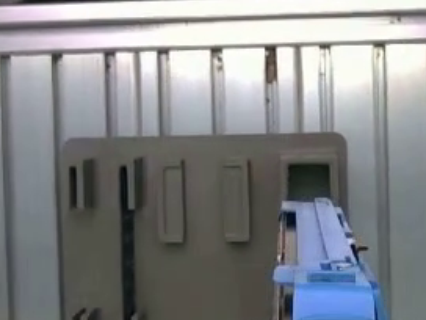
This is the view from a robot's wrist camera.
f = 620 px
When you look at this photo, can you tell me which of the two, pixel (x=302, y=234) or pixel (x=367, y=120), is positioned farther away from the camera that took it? Pixel (x=367, y=120).
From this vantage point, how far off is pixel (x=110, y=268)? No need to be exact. 470 millimeters.
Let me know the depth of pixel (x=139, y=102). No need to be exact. 467 millimeters.
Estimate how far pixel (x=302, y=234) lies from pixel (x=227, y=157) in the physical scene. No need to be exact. 252 millimeters.
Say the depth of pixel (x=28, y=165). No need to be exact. 482 millimeters.
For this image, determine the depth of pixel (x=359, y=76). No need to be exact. 443 millimeters.
